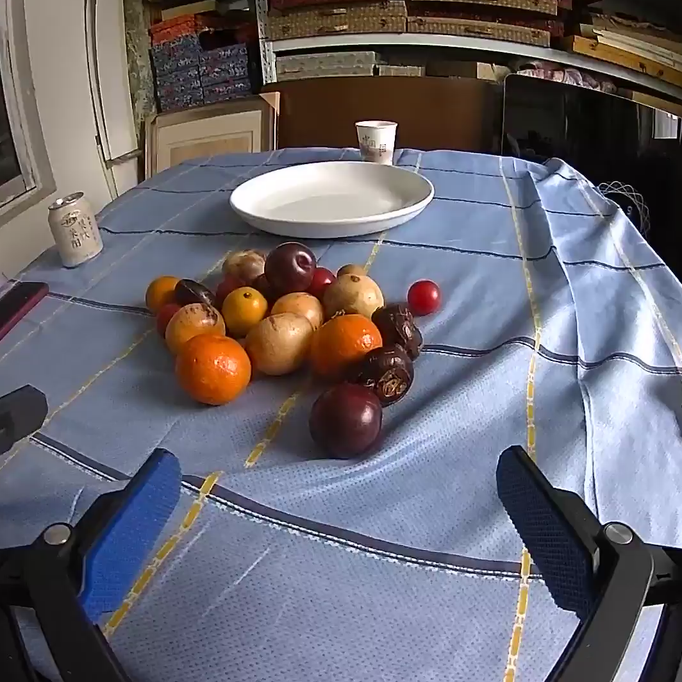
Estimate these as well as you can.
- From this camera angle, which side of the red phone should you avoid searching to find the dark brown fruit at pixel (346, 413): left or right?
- left
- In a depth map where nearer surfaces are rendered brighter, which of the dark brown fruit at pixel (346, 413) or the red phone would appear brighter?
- the dark brown fruit
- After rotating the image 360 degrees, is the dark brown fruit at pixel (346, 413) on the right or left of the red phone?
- right
